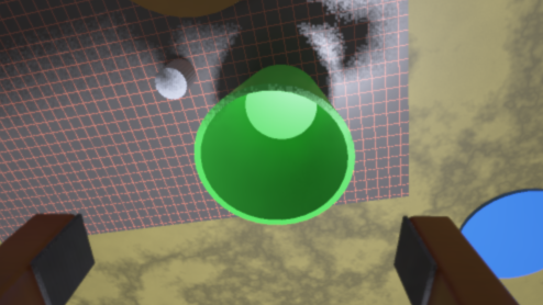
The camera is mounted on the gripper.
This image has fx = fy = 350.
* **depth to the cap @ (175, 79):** 206 mm
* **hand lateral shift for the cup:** right: 8 mm
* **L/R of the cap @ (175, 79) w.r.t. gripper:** left
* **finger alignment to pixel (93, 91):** left: 117 mm, up: 8 mm
